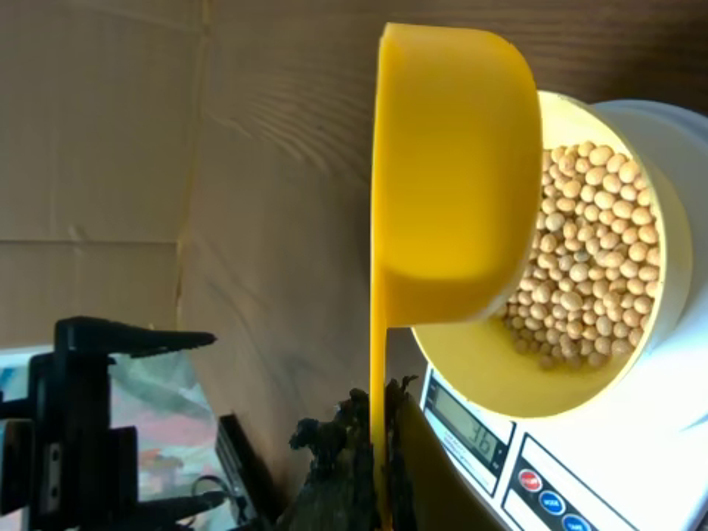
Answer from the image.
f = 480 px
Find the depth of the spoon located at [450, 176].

8.9 centimeters

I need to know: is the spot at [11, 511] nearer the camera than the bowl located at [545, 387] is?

No

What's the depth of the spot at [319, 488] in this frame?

6.6 centimeters

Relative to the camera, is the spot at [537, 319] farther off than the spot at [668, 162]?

Yes

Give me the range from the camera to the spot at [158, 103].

81.8 centimeters

